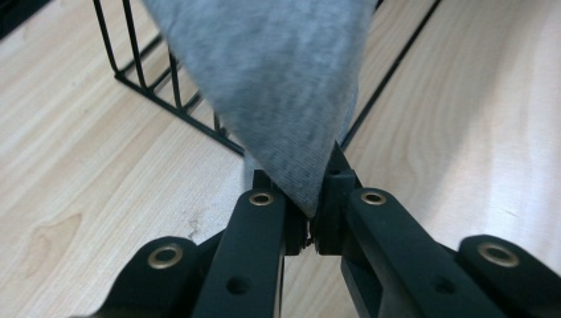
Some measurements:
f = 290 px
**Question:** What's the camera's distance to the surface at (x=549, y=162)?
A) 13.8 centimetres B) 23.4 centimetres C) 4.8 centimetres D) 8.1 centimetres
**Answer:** A

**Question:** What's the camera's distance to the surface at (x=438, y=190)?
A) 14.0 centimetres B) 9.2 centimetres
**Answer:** A

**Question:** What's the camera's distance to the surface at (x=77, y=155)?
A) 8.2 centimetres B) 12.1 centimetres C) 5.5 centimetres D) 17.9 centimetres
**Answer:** D

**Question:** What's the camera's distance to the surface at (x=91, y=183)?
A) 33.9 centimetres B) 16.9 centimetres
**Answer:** B

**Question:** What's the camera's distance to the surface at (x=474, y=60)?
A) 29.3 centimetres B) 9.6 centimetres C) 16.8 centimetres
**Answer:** C

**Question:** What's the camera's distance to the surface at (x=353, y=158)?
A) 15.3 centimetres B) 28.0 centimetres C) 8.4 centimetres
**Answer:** A

